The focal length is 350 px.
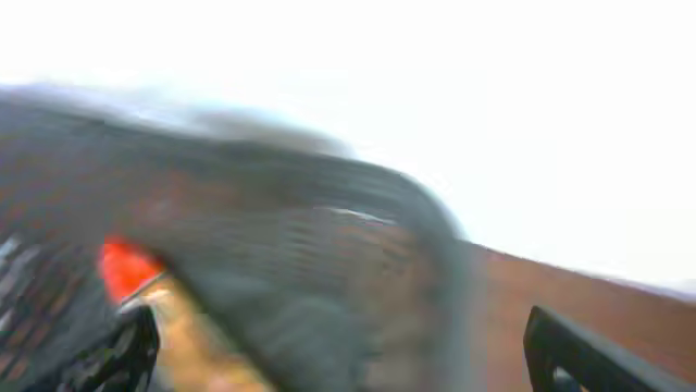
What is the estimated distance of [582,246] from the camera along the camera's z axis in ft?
1.52

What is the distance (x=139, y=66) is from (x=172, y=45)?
0.07 m

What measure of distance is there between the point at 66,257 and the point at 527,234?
0.63m

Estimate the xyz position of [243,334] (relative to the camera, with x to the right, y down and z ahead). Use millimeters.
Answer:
(-122, 167, 420)

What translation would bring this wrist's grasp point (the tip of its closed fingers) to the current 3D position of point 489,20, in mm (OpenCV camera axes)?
(101, -156, 148)

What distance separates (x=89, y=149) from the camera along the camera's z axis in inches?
22.49

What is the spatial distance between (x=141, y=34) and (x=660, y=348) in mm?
720

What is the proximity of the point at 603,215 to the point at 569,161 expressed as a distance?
11.1cm

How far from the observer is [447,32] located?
257 mm

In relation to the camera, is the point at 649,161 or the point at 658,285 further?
the point at 658,285

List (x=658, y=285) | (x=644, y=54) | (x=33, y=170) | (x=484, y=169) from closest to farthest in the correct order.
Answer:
(x=644, y=54) < (x=484, y=169) < (x=658, y=285) < (x=33, y=170)

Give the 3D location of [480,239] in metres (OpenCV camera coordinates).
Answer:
(0.195, 0.064, 0.509)

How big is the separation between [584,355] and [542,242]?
0.47 metres

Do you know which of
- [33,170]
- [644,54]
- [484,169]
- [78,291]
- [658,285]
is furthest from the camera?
[33,170]

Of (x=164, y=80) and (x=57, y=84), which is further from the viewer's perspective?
(x=57, y=84)

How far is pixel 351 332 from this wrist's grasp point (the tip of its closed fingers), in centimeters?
36.3

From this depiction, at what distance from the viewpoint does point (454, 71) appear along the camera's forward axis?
11.17 inches

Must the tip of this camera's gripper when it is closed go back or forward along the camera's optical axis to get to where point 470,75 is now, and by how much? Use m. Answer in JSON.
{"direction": "forward", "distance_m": 0.189}

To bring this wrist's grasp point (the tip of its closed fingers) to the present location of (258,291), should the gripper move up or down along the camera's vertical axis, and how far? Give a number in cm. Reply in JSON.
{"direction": "down", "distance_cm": 8.6}

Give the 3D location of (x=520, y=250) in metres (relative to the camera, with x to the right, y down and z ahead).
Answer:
(0.254, 0.081, 0.508)

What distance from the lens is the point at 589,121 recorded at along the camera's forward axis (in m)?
0.29

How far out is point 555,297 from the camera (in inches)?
19.36

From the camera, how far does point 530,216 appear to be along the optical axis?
0.43 metres

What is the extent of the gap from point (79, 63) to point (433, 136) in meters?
0.40

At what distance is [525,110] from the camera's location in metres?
0.30

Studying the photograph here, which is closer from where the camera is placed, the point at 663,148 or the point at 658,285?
the point at 663,148

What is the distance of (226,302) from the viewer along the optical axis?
0.44m
